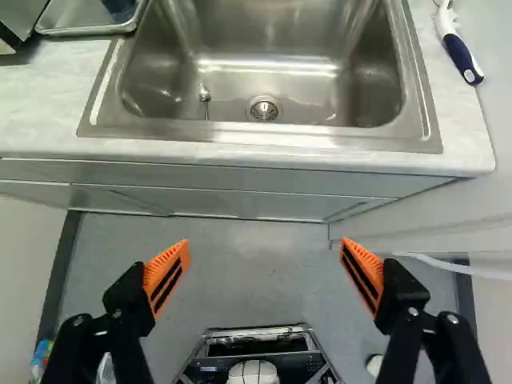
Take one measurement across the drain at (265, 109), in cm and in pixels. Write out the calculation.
Physical size ≈ 9.4 cm
Opposite edges: (248, 109), (278, 109)
Size in pixels = 278 - 248 = 30 px
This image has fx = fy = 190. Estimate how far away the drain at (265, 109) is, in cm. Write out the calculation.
Depth = focal length · physical size / size in pixels = 190 · 9.4 / 30 = 59.5 cm
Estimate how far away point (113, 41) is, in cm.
38.0
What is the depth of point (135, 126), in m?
0.335
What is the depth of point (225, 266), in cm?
108.8
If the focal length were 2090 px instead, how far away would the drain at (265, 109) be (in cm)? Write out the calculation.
Depth = focal length · physical size / size in pixels = 2090 · 9.4 / 30 = 654.9 cm
